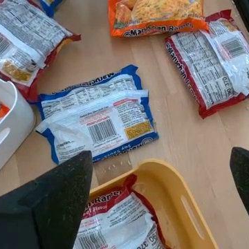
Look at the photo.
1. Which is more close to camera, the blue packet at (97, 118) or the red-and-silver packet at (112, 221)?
the red-and-silver packet
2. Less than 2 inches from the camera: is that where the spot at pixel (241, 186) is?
no
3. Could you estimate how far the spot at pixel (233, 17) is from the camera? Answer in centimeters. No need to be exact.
36 centimeters
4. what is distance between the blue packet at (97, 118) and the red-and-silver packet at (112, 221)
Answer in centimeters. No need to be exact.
12 centimeters
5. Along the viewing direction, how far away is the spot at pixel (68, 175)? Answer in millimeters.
84 millimeters
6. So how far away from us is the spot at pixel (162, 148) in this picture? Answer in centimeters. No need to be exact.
30 centimeters
